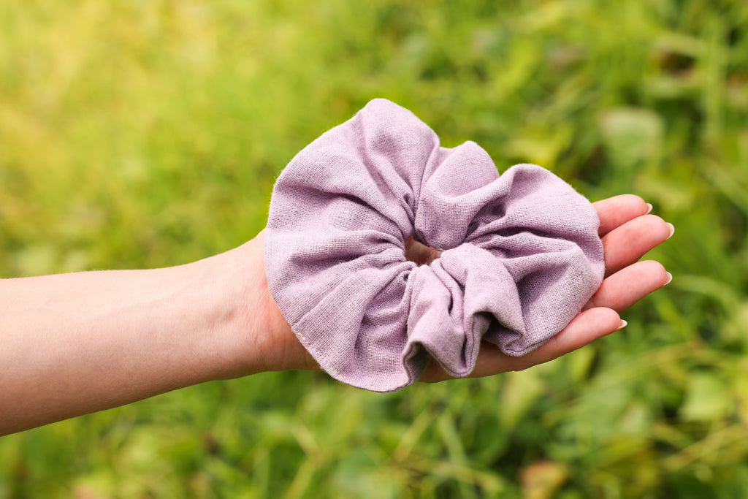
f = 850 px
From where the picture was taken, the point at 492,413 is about 45.0 centimetres away.
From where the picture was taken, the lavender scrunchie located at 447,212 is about 35.3 centimetres away.
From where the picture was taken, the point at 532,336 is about 33.8 centimetres away.
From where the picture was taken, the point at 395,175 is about 36.8 centimetres away.
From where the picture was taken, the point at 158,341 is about 36.7 centimetres away.
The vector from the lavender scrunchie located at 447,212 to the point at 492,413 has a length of 14.5 centimetres.
